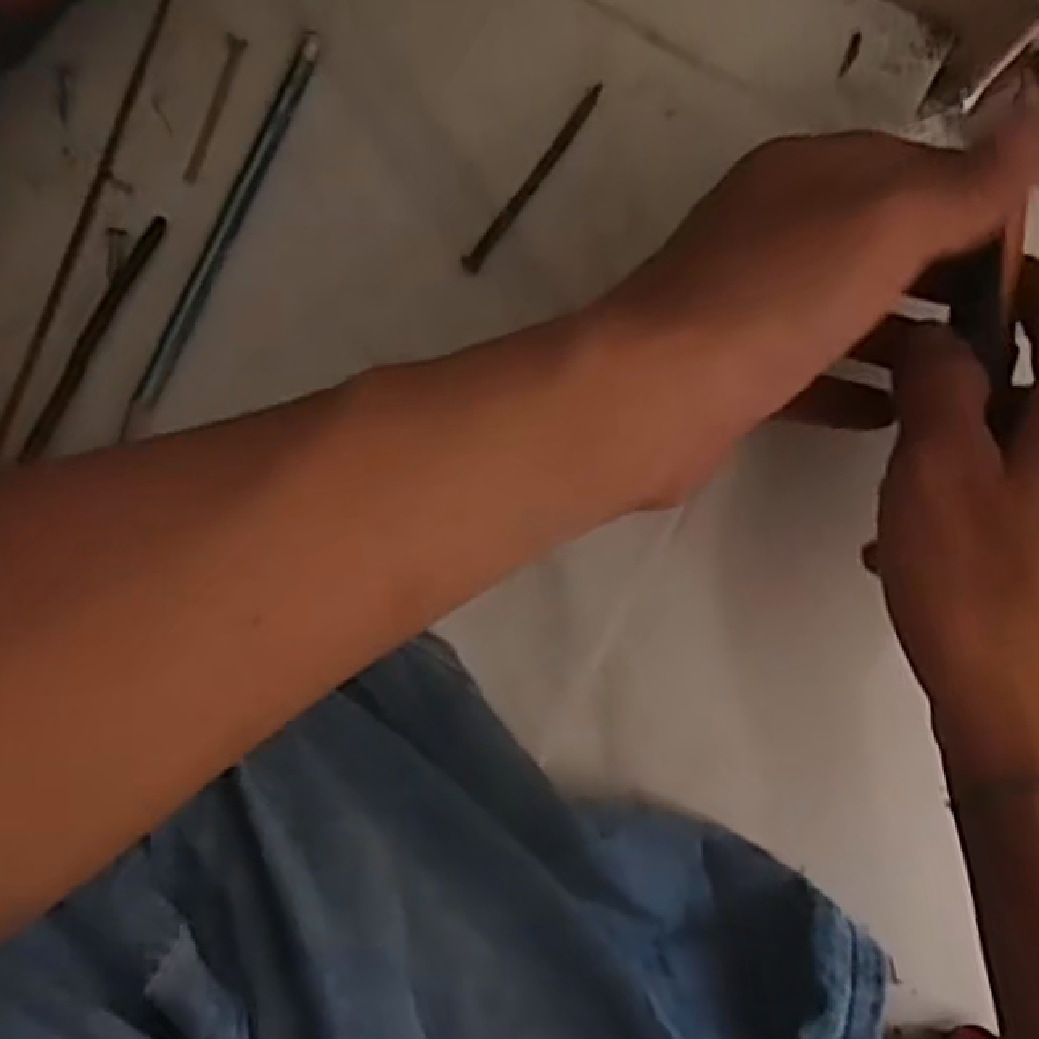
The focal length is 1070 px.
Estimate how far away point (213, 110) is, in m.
0.372
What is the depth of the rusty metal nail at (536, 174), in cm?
37.2
